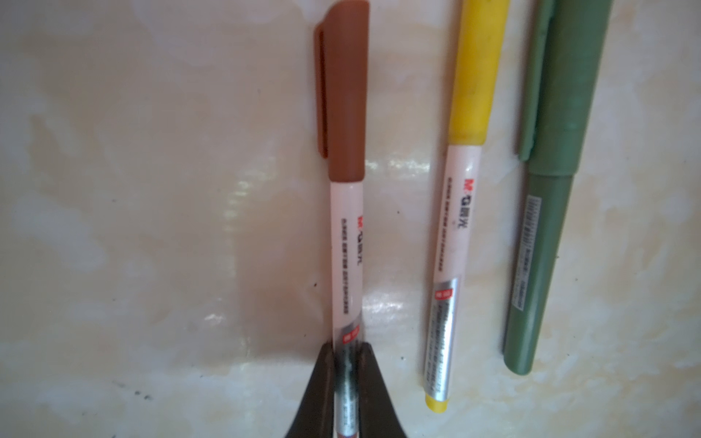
Query: When the gripper slides sideways to push the dark green pen at column 570, row 22, which side of the gripper leads, right or left, from the camera's view?
Result: right
Query: Were the photo reflected across its vertical midline, where would the dark green pen at column 570, row 22 end up, right or left?
Result: left
Query: To swap the yellow-capped pen at column 483, row 22 and the brown cap at column 332, row 50, which way should someone at the camera slide the yellow-capped pen at column 483, row 22, left or right?
Result: left
Query: Which half, bottom or top, does the yellow-capped pen at column 483, row 22 occupy after the frame is given a three-quarter turn clockwise?
Result: top
